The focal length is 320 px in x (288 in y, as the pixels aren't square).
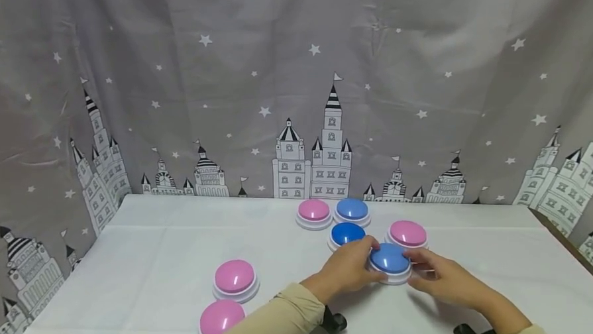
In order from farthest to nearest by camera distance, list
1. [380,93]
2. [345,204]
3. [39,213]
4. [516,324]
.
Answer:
[345,204], [380,93], [39,213], [516,324]

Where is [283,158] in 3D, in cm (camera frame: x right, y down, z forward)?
(-3.1, -2.2, 76.7)

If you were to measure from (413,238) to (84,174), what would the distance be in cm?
70.0

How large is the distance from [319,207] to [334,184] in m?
0.083

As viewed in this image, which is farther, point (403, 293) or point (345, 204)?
point (345, 204)

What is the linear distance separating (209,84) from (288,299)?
1.544 ft

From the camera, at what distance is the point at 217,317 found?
1.730ft

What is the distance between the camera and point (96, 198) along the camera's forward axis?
2.277 ft

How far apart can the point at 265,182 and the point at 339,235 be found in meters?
0.234

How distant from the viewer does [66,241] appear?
606 mm

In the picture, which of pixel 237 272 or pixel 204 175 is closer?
pixel 237 272

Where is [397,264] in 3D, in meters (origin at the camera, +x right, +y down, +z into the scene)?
(0.192, 0.207, 0.636)

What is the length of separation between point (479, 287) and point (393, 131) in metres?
0.358

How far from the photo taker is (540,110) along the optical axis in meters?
0.659

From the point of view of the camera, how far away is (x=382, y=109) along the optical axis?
0.680 m

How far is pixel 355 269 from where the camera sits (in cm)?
54.8

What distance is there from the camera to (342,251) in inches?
22.73

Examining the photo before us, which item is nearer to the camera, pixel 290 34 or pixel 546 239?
pixel 290 34

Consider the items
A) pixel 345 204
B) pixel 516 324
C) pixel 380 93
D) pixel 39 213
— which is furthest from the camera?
pixel 345 204

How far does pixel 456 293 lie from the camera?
50.2 centimetres

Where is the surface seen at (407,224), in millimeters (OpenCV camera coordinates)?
(237, 136, 708)

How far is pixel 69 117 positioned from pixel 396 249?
0.692 metres

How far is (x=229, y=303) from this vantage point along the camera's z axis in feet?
1.755
